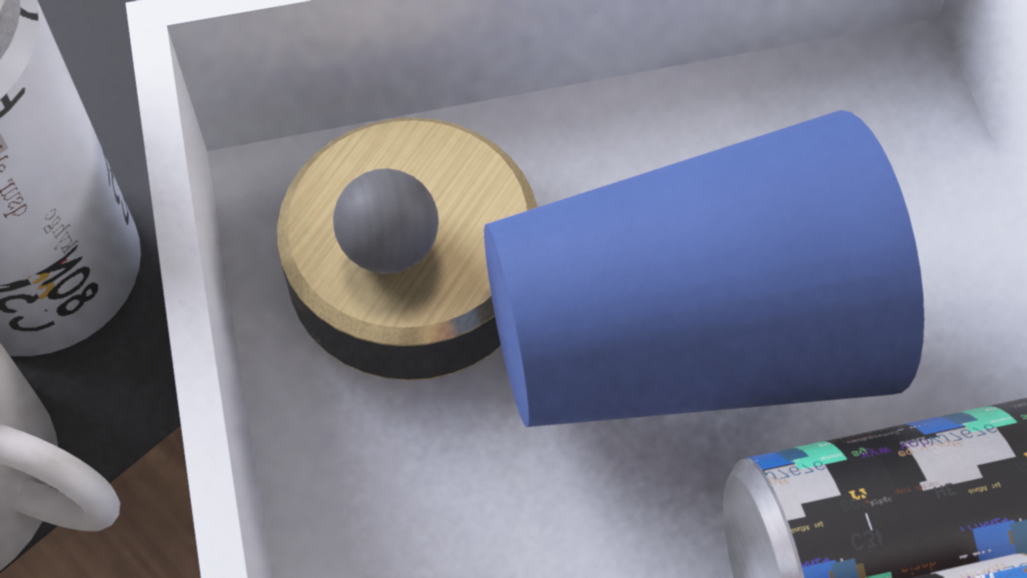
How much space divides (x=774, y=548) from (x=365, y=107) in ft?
0.73

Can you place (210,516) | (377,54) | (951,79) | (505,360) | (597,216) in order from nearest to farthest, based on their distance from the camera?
(210,516) < (597,216) < (505,360) < (377,54) < (951,79)

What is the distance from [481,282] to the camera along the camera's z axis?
1.505 ft

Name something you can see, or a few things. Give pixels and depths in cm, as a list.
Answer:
- cup (714, 283): 39.7 cm

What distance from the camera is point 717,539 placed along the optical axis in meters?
0.46

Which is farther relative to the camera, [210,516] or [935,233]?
[935,233]

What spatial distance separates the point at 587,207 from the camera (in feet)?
1.35

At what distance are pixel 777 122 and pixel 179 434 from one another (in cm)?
23.8

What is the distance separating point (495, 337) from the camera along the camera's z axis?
473 millimetres

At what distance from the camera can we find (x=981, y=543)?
1.282 feet

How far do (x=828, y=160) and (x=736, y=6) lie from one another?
0.423 feet

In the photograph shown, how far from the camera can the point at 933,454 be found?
0.40 m

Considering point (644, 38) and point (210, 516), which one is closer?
point (210, 516)

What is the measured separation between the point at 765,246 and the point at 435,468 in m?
0.14

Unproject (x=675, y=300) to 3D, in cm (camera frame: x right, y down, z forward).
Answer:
(4.4, 0.3, 39.7)

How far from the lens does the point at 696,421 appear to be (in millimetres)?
475

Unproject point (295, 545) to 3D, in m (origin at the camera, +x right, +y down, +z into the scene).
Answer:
(-0.068, 0.080, 0.454)

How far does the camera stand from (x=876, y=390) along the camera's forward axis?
1.387 feet
